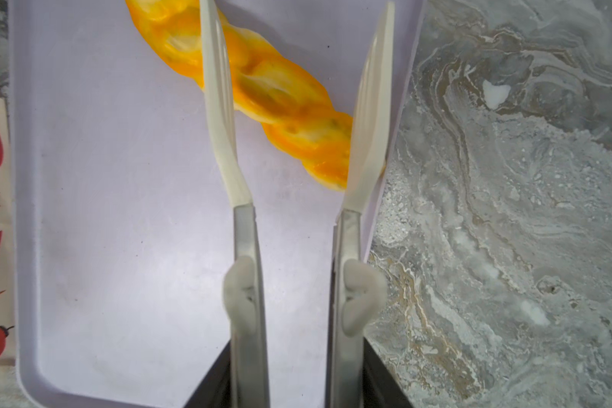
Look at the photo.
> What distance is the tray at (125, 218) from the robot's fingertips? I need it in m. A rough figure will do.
about 0.19 m
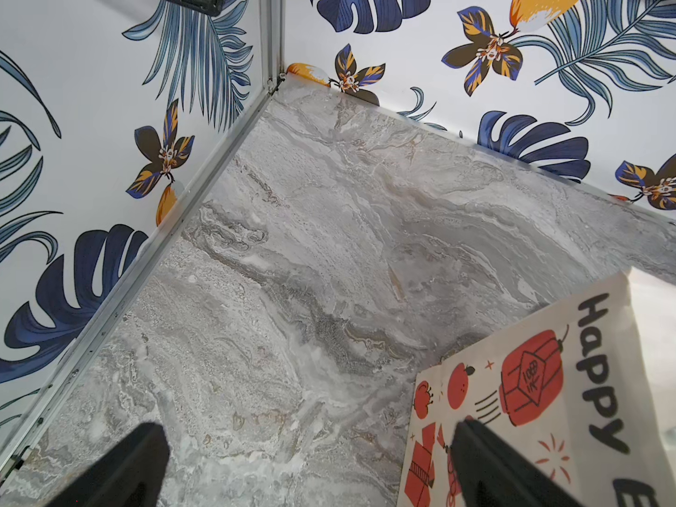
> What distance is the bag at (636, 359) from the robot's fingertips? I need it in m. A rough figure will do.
about 0.15 m
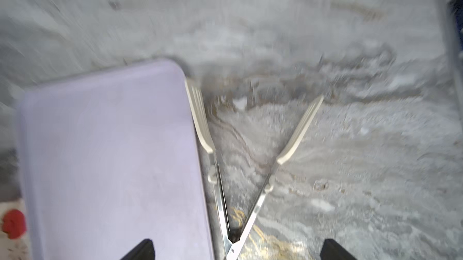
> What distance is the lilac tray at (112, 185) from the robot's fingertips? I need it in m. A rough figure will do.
about 0.26 m
